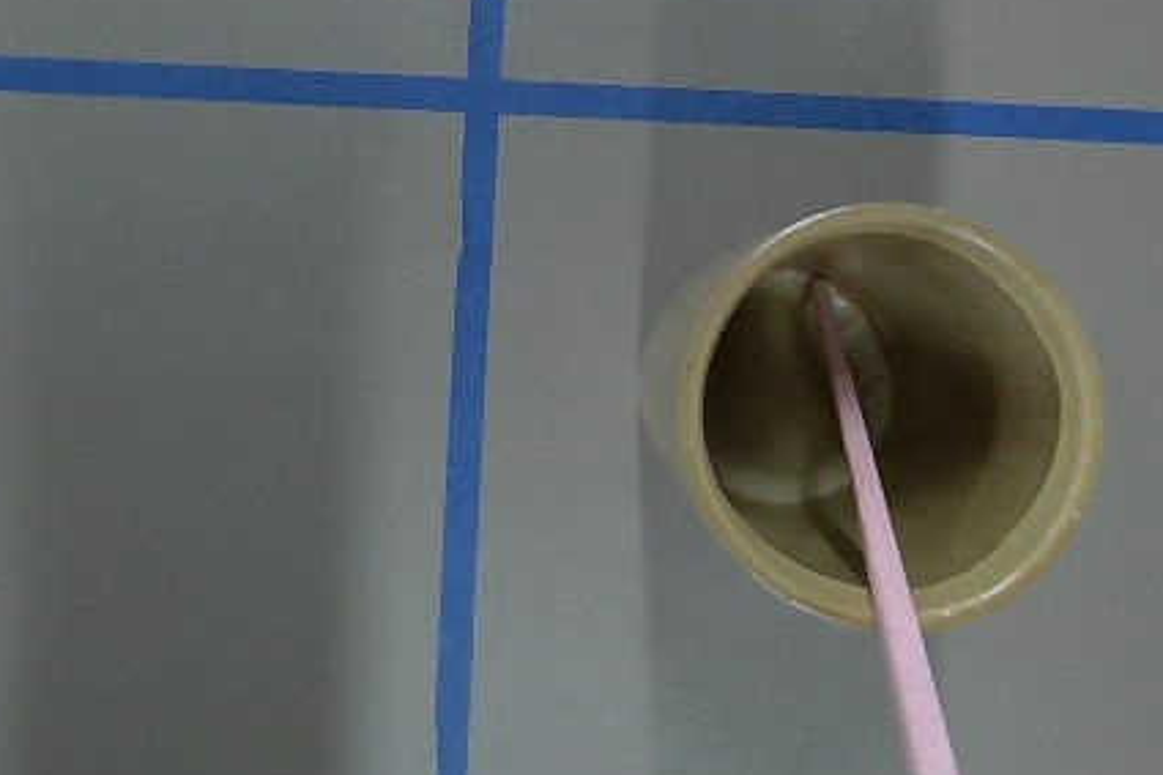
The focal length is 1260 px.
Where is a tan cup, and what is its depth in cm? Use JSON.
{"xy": [972, 362], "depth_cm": 29.3}
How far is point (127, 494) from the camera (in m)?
0.360
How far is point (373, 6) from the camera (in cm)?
36.5
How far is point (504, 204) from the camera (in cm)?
36.6
